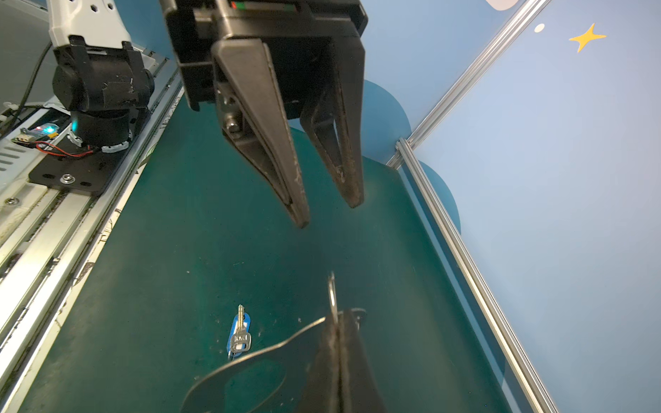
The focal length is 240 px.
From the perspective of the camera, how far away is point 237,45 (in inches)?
3.57

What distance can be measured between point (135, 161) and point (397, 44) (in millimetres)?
663

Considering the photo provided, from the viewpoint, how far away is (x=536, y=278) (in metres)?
0.51

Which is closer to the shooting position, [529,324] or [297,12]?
[297,12]

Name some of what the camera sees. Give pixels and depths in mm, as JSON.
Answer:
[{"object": "green mat", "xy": [176, 249], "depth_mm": 342}, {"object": "keys", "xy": [240, 334], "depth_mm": 324}]

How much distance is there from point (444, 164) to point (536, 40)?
36.7 cm

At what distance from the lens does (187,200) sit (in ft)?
1.29

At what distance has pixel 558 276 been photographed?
0.48 meters

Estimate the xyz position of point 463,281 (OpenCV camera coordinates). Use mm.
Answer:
(333, 173, 606)

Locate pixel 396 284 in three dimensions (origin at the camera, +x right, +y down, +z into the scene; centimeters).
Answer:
(14.6, 15.8, 53.5)

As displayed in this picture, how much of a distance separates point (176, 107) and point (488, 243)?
78.1cm

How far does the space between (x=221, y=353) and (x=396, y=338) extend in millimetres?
297

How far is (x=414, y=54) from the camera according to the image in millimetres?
657

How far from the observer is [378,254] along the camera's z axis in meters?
0.56

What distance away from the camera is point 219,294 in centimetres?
33.9

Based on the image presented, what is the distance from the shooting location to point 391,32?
606 millimetres

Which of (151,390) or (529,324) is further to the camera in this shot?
(529,324)
